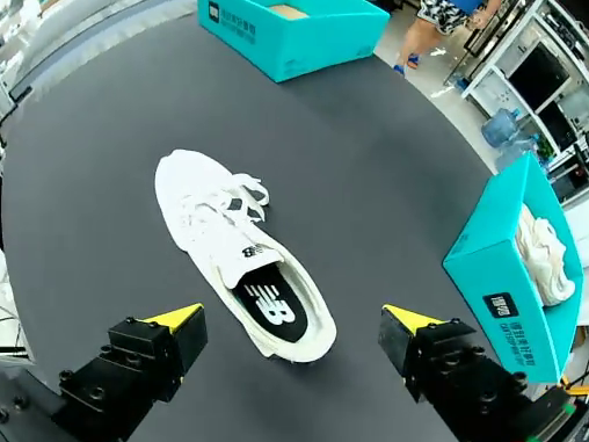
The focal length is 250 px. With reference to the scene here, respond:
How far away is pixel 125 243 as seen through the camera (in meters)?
0.274

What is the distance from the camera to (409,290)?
315 millimetres

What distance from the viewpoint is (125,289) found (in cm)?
25.5

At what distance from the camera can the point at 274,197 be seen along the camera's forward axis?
0.329 meters

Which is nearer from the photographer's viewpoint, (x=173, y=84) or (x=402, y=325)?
(x=402, y=325)

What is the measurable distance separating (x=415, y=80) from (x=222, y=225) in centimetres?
239.6

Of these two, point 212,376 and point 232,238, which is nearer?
point 232,238

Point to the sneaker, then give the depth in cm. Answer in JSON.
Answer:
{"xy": [215, 231], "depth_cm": 21.6}

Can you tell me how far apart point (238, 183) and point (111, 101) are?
1.261 feet

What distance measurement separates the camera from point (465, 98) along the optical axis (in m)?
1.932

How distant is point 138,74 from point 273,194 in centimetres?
41.8

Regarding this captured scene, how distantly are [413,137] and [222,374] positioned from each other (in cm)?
50.5

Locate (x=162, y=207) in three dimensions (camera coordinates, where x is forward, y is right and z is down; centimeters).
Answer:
(25.6, -15.4, -1.6)

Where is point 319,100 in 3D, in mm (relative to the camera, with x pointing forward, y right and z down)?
(407, 46, -221)

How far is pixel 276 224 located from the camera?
1.040 feet

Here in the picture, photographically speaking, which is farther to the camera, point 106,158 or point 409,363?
point 106,158

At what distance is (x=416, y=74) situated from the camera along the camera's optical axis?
6.101ft

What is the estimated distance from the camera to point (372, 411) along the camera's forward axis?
0.248 metres
